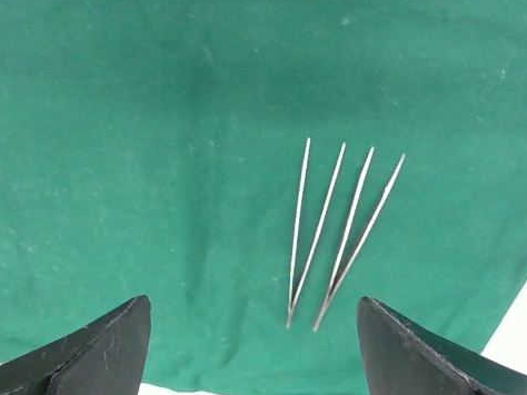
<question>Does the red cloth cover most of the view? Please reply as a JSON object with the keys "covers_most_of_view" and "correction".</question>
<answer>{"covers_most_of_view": true, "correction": "The cloth is green, not red."}</answer>
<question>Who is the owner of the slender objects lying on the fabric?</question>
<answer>The photo cannot show this.</answer>
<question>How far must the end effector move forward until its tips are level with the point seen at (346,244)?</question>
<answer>3.2 inches.</answer>
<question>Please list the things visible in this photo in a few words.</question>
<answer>Slender pale sticks, green cloth, dark gripper fingers.</answer>
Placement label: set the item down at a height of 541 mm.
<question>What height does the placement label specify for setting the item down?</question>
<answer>The label specifies a height of 541 mm.</answer>
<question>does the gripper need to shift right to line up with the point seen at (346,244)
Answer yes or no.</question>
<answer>Yes.</answer>
